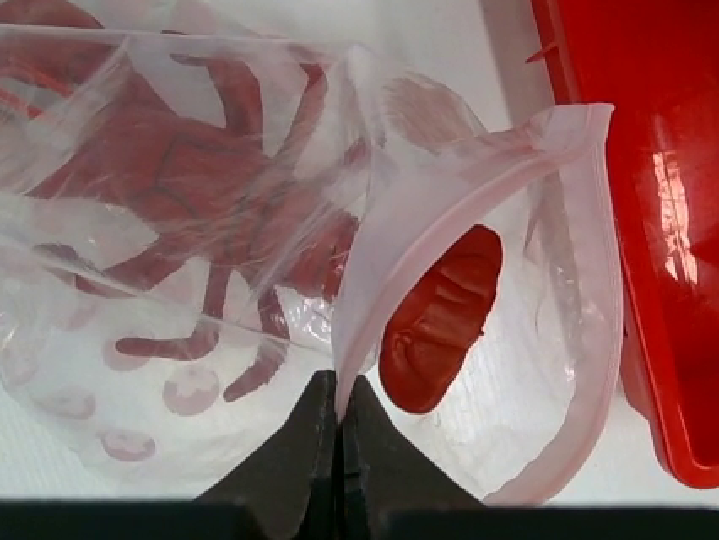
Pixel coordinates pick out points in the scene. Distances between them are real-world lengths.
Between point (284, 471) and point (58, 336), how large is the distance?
29.1 centimetres

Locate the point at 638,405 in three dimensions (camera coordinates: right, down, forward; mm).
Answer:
(150, 73, 350)

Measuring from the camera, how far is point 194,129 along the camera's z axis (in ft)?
1.10

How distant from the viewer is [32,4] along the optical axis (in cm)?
32.9

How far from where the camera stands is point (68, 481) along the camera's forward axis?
35.4 cm

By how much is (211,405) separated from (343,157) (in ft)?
0.48

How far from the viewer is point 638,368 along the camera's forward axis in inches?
12.02

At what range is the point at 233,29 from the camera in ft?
1.11

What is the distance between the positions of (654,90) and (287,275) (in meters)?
0.22

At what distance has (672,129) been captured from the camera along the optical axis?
0.36 meters

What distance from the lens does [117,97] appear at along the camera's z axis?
33.3 centimetres

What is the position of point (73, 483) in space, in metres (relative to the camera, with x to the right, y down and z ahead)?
(-0.158, 0.118, 0.355)

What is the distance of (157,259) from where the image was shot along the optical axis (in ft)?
1.09

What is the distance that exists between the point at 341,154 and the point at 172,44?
0.328 feet

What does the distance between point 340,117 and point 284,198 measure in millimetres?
50

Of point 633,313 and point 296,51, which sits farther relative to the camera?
point 296,51

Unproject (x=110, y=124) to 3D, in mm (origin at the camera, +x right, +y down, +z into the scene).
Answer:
(-125, -73, 333)

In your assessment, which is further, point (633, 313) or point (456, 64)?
point (456, 64)

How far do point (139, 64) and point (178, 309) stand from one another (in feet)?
0.41

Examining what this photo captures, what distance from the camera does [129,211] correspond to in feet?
1.08
